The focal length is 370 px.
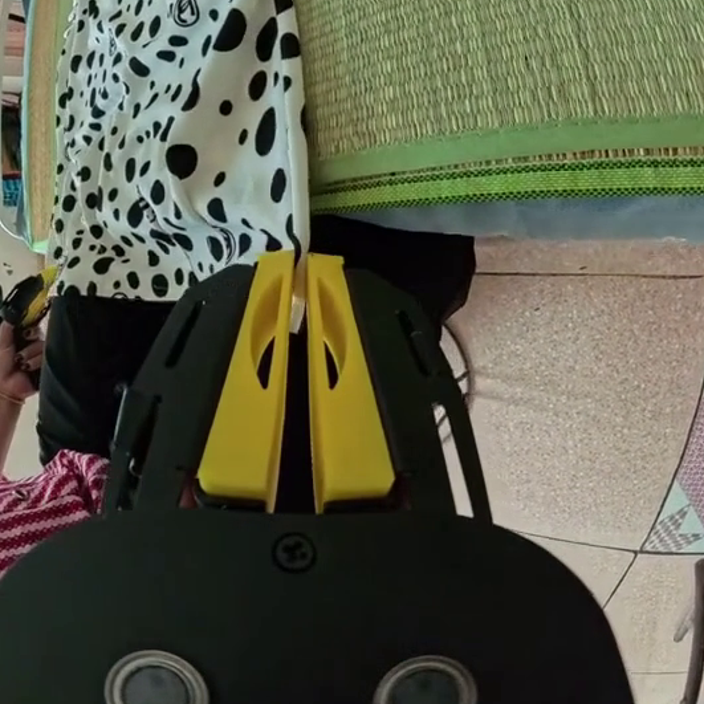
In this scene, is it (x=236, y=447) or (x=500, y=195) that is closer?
(x=236, y=447)

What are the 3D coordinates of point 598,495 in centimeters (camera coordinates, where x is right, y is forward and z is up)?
(54.1, 72.1, -33.5)

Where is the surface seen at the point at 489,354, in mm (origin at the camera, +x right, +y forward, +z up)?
(287, 765, -13)

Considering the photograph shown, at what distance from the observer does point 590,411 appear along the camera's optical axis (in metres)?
0.68

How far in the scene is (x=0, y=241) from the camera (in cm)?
187.5

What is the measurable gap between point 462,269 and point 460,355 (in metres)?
0.45

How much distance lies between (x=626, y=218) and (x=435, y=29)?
0.436 feet

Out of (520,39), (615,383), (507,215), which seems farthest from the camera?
(615,383)

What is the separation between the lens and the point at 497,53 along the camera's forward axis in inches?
5.06

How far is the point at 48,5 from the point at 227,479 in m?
1.11

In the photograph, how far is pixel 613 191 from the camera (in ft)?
0.43

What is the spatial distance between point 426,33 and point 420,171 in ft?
0.24

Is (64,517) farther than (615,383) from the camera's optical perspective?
No

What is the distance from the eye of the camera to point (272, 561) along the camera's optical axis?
0.167ft

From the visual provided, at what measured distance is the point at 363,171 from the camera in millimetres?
181

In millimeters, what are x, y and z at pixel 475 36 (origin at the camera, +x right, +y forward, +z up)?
(65, 130, 141)

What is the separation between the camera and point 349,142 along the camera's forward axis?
0.592 feet

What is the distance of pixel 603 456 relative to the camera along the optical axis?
0.69 metres

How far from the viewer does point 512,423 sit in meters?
0.79

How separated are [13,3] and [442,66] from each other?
1497 millimetres

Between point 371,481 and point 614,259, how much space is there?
0.70 metres

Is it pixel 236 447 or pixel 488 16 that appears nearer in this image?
pixel 236 447

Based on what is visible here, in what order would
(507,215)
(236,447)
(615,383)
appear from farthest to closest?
(615,383) > (507,215) > (236,447)
